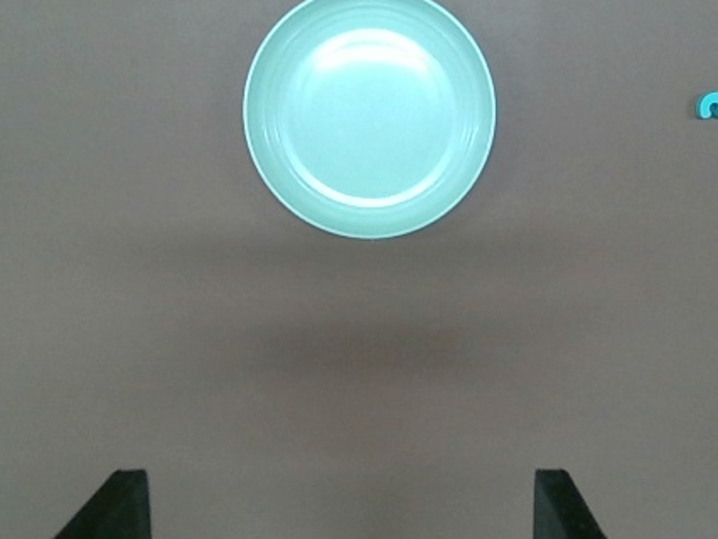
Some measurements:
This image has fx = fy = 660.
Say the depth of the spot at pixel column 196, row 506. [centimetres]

62.9 centimetres.

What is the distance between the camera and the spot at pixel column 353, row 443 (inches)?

24.0 inches.

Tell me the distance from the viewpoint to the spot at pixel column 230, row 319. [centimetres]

58.0 centimetres.

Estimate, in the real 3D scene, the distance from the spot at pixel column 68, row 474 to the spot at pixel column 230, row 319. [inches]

8.6 inches.

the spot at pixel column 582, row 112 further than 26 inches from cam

No.

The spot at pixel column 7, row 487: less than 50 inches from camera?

Yes.

